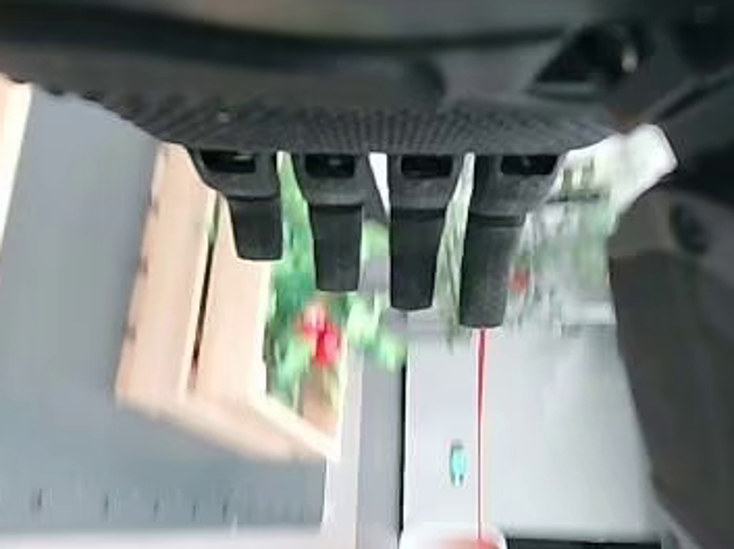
Q1. What's the camera depth reading for point (574, 134) in inches? Roughly is fine. Digits only.
A1. 3

Q2. the depth at point (165, 28) in inches? Roughly is fine. Digits only.
A2. 2

Q3. From the camera, how far is point (331, 208) in inches? Roughly is fine. Digits only.
A3. 6

Q4. Which is closer: point (423, 275), point (620, 279)?
A4. point (620, 279)

Q5. What is the true 3D distance from point (574, 134) to point (331, 208) in inches? Roughly is fine. Digits only.
A5. 4

